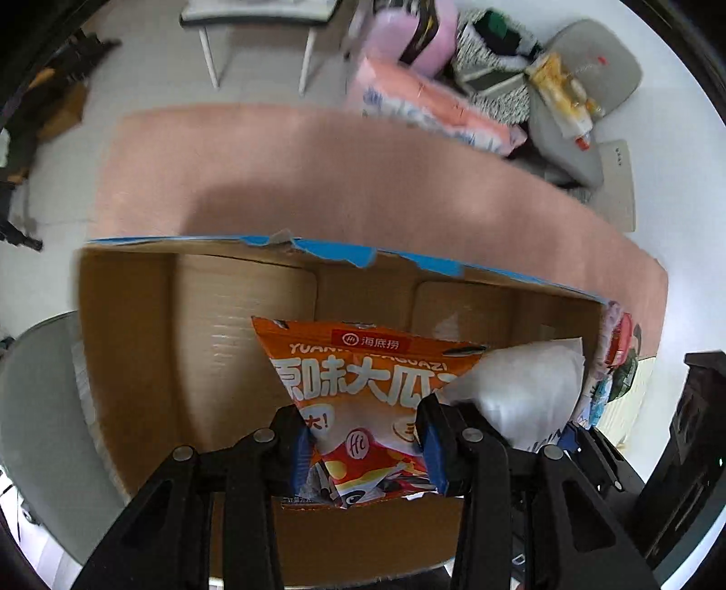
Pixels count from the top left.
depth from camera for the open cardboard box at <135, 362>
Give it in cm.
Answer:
12.1 cm, roughly.
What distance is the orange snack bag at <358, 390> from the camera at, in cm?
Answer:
The depth is 9.1 cm.
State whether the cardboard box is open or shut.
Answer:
Open
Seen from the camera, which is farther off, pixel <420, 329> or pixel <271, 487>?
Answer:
My answer is pixel <420, 329>.
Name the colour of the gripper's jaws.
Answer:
The gripper's jaws are mostly black.
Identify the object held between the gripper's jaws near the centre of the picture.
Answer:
It is a snack bag with Chinese writing on it.
